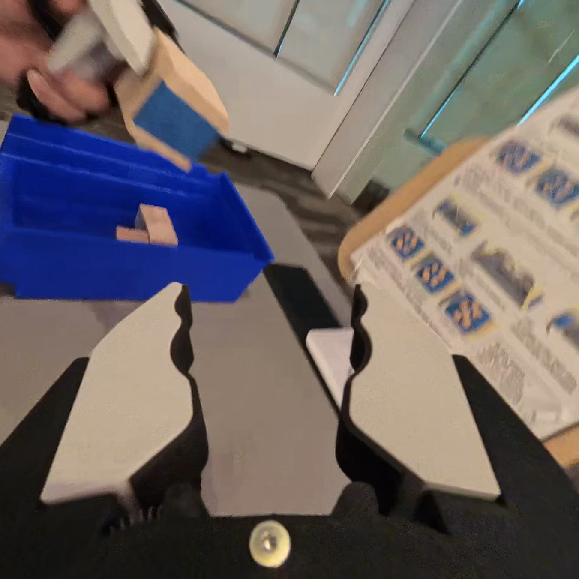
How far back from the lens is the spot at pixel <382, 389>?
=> 8.1 centimetres
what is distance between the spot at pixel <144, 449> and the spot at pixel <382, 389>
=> 5.3 centimetres
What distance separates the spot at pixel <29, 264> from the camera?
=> 31.7 centimetres
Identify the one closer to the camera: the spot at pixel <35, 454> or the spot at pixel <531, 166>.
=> the spot at pixel <35, 454>
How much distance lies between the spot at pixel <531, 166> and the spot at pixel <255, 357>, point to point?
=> 39.0 centimetres
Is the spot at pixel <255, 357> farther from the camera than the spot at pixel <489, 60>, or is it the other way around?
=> the spot at pixel <489, 60>
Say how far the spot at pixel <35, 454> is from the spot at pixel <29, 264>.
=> 32.7 centimetres
